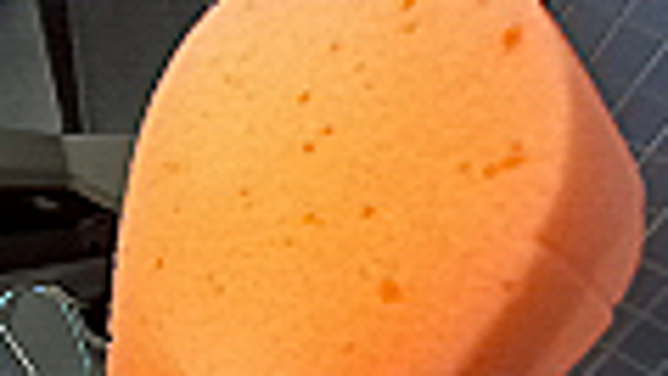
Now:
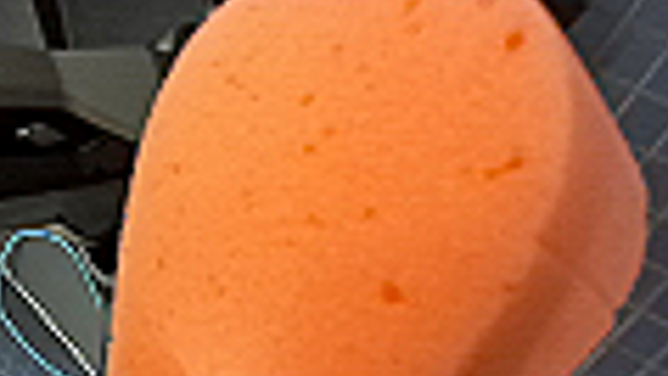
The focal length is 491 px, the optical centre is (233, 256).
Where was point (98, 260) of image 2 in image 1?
[91, 323]
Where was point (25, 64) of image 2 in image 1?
[36, 147]
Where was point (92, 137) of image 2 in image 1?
[94, 214]
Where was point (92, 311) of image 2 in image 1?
[81, 371]
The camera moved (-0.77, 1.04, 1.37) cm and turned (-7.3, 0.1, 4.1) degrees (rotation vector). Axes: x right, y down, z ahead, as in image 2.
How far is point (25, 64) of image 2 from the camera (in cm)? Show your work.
In image 1: (36, 147)
Lens distortion: small
With the camera's turn undone = (36, 147) rotated by (7.3, -0.1, -4.1) degrees = (18, 94)
Parallax in y = 94 - 64 = 30 px
Pixels from centre = 94 - 256 = -162 px
Depth = (focal length × move down - pixels from centre × move ahead) / parallax = (491 × 1.04 - (-162) × 1.37) / 30 = (510.64 - (-221.94)) / 30 = 732.58 / 30 = 24.4 cm
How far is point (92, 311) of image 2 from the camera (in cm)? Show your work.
In image 1: (81, 371)
Lens distortion: small
With the camera's turn undone = (81, 371) rotated by (7.3, -0.1, -4.1) degrees = (90, 317)
Parallax in y = 317 - 311 = 6 px, too small to triangulate
Depth by eye ≈ 51.6 cm
